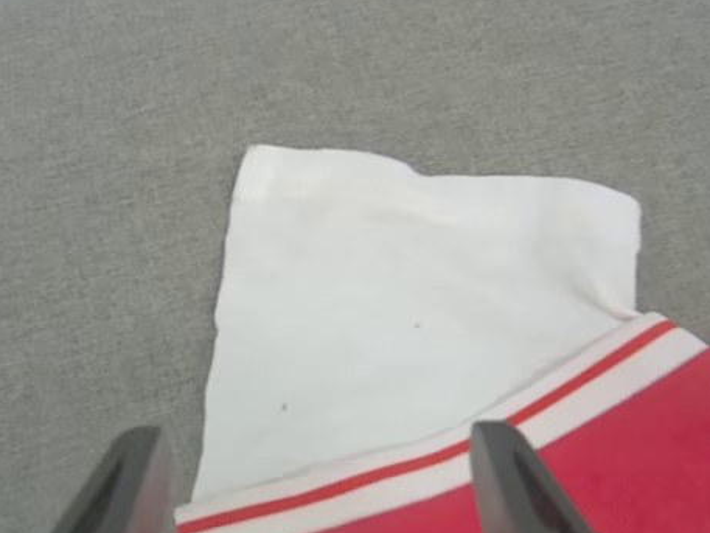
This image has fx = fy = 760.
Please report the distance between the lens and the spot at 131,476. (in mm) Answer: I'd say 90 mm.
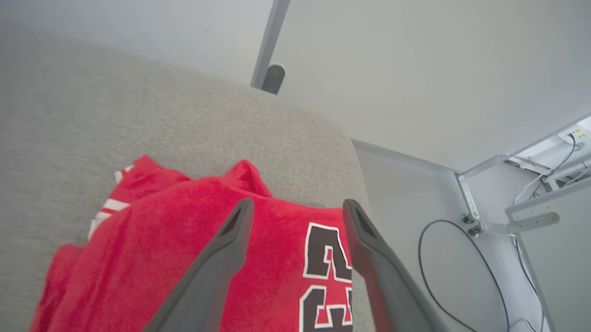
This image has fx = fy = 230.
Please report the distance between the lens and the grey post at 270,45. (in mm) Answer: I'd say 431 mm.
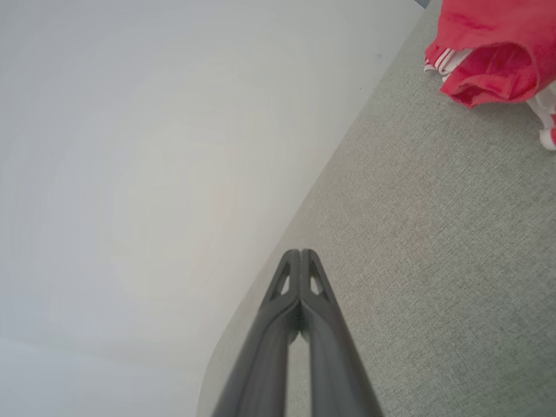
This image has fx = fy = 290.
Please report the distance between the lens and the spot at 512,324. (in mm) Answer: I'd say 120 mm.
